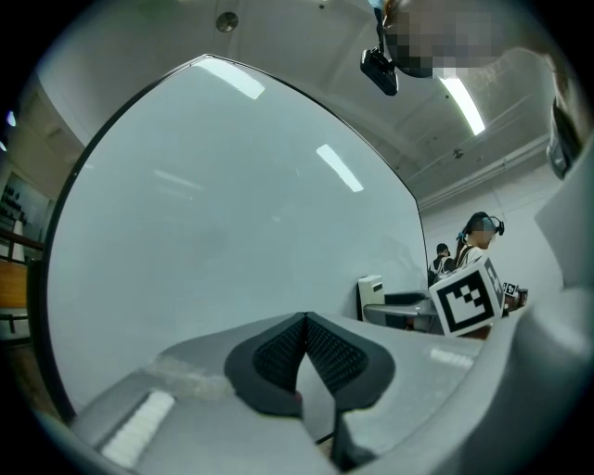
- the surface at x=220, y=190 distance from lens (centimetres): 17.0
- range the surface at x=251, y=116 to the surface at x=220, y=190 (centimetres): 18.8
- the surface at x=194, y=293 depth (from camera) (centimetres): 13.0
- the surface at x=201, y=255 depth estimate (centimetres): 14.4
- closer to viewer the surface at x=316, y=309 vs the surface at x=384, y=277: surface at x=316, y=309
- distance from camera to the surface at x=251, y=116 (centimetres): 22.0
